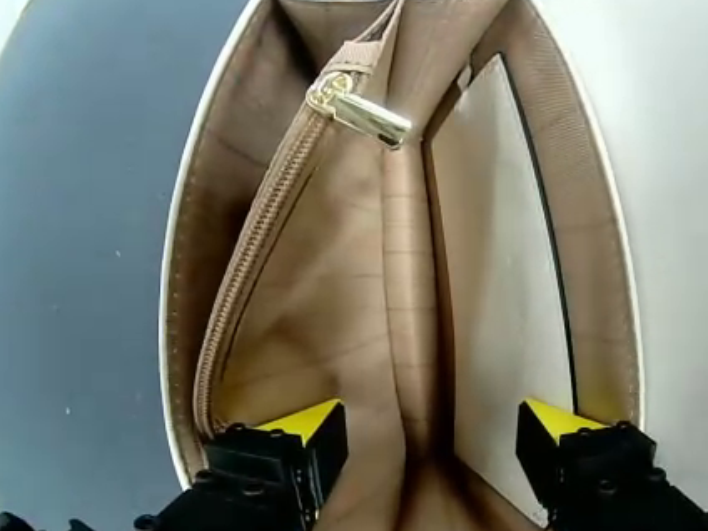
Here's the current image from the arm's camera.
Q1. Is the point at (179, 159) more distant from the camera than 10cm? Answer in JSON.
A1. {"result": true}

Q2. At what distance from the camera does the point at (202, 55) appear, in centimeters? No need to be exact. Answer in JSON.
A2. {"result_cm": 17}

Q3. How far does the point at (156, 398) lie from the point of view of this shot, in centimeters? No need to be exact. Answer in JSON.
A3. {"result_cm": 16}

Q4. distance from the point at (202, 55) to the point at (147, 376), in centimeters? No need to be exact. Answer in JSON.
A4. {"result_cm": 18}

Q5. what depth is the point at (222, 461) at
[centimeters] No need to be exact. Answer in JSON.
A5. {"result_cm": 7}

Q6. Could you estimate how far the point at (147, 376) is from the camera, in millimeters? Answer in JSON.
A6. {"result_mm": 159}

